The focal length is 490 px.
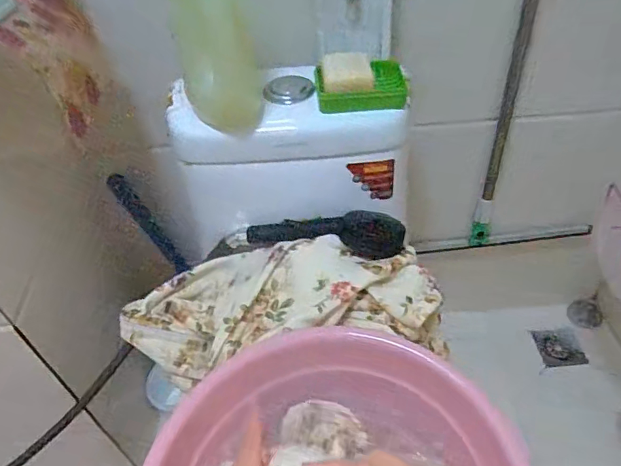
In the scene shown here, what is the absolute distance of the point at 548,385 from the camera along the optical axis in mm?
1205

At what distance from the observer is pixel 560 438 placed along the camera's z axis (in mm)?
1146

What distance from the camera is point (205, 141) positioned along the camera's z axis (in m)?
0.63

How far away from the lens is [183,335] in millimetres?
652

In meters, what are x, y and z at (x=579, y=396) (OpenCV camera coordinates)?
(0.642, 0.390, 1.143)

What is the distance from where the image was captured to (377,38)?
0.71 m

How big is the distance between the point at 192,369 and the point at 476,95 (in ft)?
2.05

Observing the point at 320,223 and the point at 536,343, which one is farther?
the point at 536,343

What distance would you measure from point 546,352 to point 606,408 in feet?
0.60

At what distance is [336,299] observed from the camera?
0.59 m

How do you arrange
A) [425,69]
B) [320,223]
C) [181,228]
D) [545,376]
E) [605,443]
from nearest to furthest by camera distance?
[320,223] < [425,69] < [181,228] < [605,443] < [545,376]

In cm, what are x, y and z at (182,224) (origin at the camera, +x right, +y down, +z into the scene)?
(-24.5, -1.7, 94.8)

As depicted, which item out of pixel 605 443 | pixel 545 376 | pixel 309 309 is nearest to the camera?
pixel 309 309

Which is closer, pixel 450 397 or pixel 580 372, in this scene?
pixel 450 397

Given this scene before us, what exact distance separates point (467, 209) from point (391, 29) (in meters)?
0.41

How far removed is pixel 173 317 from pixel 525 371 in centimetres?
98.8

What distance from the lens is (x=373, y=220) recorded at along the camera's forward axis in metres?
0.67

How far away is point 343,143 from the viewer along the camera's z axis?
646 mm

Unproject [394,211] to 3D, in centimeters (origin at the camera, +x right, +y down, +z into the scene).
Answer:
(14.6, -3.8, 84.8)

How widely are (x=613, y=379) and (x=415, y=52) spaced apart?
2.866 ft

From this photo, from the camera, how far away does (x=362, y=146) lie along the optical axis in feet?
2.13

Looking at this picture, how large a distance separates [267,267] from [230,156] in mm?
153

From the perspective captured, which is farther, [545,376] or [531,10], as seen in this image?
[545,376]
